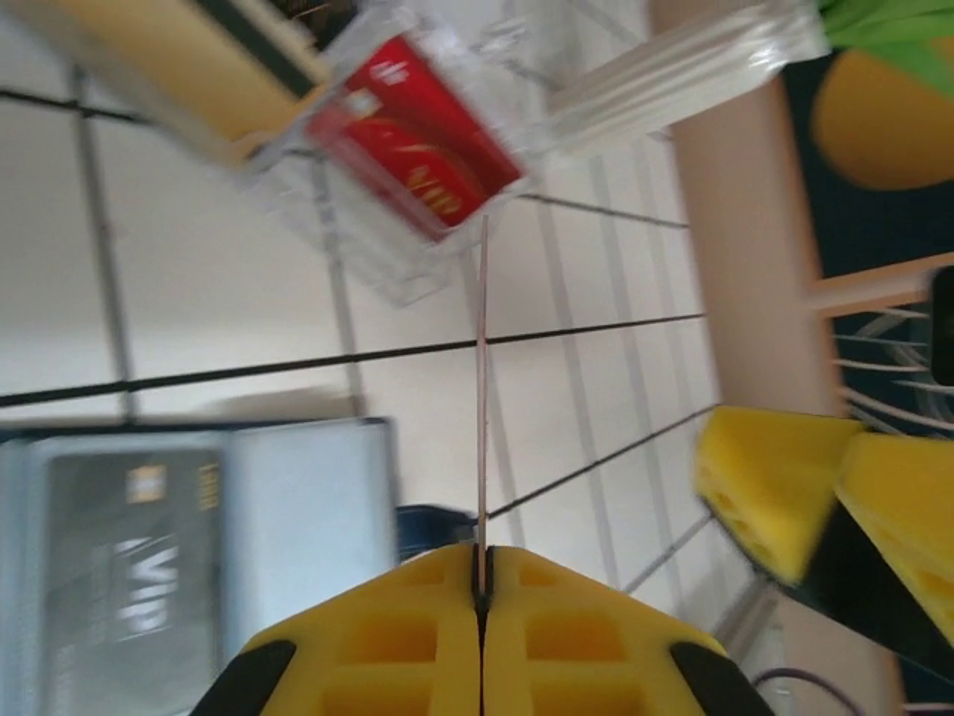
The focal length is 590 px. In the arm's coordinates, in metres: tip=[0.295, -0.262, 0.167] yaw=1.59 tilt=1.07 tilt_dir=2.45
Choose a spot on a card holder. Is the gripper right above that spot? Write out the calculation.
Card holder: at (209, 554)
Going straight down, the gripper lands at: (127, 546)
Gap right in the picture ~ 0.027 m
Gap up in the picture ~ -0.004 m
Picture right, in the arm's axes = (cos(yaw), sin(yaw)) = (cos(1.59), sin(1.59)) = (-0.019, 1.000)
Picture up, in the arm's axes = (-sin(yaw), cos(yaw)) = (-1.000, -0.019)
Move = gap right * picture right + gap up * picture up = 0.027 * (-0.019, 1.000) + (-0.004) * (-1.000, -0.019) = (0.003, 0.027) m
Goal = tip + move = (0.295, -0.262) + (0.003, 0.027) = (0.298, -0.235) m
Distance to move = sqrt(0.003**2 + 0.027**2) = 0.027 m
Lined up (within 0.02 m)? 0.027 >= 0.02, so no
